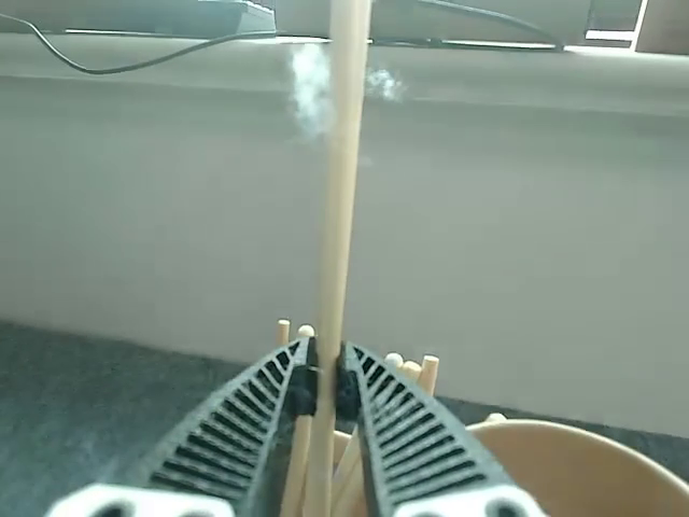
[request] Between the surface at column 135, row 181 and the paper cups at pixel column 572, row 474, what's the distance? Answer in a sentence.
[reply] My estimate is 39 cm.
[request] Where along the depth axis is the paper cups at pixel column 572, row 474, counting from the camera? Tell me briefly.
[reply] Around 12 cm.
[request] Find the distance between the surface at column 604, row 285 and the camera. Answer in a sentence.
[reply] That's 34 cm.
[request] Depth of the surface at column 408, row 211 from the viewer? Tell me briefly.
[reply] 35 cm.
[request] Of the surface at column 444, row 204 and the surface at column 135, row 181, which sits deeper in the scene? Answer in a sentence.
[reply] My answer is the surface at column 135, row 181.
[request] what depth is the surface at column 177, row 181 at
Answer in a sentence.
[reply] The depth is 39 cm.
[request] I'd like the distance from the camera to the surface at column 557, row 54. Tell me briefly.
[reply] Approximately 26 cm.
